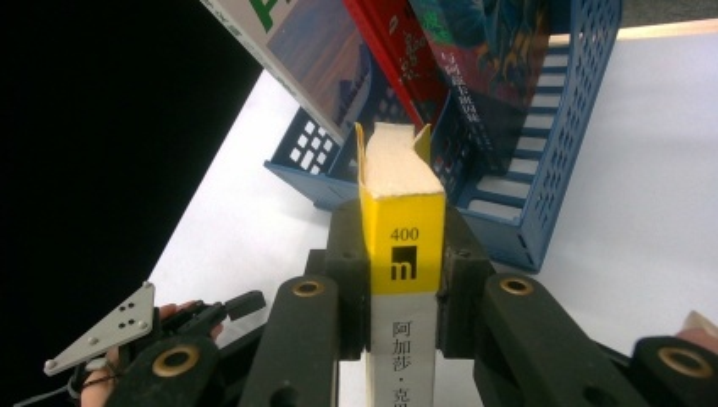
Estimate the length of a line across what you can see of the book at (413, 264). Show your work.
True size ≈ 1.6 cm
Endpoints: (370, 266), (441, 263)
Size in pixels = √((441 − 370)² + (266 − 263)²) = 71 px
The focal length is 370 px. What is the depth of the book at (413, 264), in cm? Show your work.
Distance = focal length × true size / size in pixels = 370 × 1.6 / 71 = 8.3 cm
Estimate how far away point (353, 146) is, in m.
0.340
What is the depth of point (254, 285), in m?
0.436
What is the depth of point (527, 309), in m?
0.066
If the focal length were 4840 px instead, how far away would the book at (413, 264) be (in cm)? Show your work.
Distance = focal length × true size / size in pixels = 4840 × 1.6 / 71 = 109.1 cm
